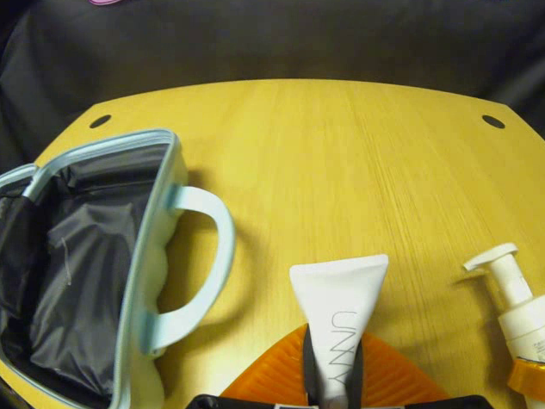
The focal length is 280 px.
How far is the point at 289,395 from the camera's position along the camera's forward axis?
0.075 m

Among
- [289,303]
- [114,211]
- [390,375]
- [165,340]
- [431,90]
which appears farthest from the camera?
[431,90]

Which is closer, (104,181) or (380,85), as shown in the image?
(104,181)

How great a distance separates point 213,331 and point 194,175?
215 mm

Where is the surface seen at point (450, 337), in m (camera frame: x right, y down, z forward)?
(0.136, 0.122, 0.161)

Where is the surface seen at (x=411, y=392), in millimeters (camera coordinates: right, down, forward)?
(44, 76, 67)

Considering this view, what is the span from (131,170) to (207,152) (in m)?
0.115

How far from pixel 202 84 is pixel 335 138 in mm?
401

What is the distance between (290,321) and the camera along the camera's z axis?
19.5 cm

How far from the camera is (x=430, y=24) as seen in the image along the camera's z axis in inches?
15.27

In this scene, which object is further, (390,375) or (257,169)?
(257,169)

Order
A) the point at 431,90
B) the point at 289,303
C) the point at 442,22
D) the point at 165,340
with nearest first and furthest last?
the point at 165,340, the point at 289,303, the point at 442,22, the point at 431,90

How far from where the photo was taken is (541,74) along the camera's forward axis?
345 millimetres

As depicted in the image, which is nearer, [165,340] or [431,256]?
[165,340]

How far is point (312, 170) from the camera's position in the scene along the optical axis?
1.060ft

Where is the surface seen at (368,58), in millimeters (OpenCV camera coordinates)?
(184, -364, 491)

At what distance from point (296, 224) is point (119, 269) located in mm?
186

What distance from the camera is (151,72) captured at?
21.69 inches

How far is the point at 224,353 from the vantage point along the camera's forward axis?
180mm

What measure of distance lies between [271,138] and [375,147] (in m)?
0.146

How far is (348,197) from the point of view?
0.930 ft

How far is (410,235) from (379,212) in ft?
0.140

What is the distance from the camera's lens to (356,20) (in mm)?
417
